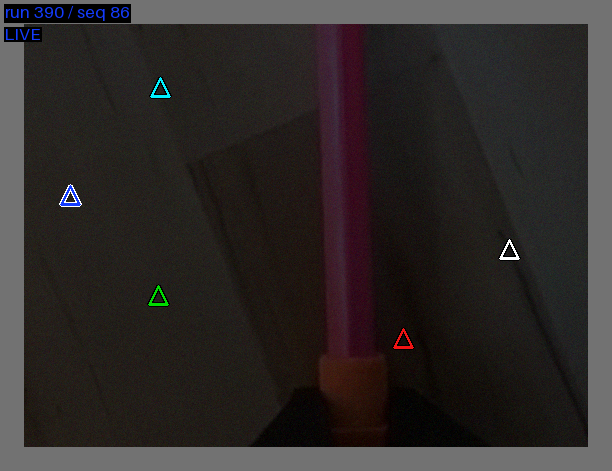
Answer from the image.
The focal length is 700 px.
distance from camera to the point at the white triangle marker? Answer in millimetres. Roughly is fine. 105 mm
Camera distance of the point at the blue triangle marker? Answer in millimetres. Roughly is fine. 109 mm
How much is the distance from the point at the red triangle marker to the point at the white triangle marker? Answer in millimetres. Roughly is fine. 20 mm
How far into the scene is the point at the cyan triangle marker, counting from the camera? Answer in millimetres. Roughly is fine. 109 mm
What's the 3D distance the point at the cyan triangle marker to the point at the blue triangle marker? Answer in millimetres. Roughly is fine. 22 mm
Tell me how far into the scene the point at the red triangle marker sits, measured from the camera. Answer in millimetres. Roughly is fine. 105 mm
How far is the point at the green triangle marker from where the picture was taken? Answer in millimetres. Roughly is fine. 107 mm
